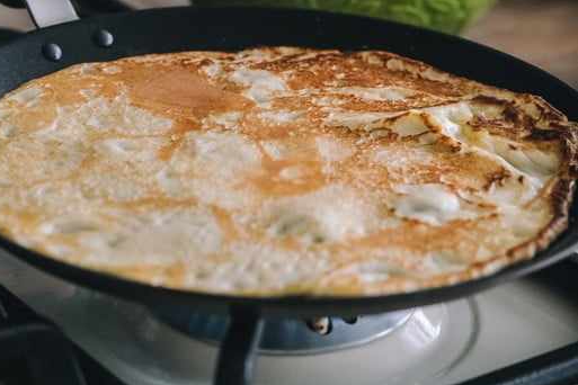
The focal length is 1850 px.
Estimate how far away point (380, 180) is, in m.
0.743
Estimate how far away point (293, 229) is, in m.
0.714
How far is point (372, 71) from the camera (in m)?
0.832
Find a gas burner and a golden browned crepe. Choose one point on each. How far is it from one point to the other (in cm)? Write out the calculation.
Gas burner: pixel (292, 330), depth ≈ 73.2 cm
Golden browned crepe: pixel (273, 169), depth ≈ 74.6 cm
Difference across the image ≈ 6.3 cm
Depth difference = 74.6 - 73.2 = 1.4 cm
Straight-line distance = sqrt(difference across the image^2 + depth difference^2) = sqrt(6.3^2 + 1.4^2) = 6.5 cm
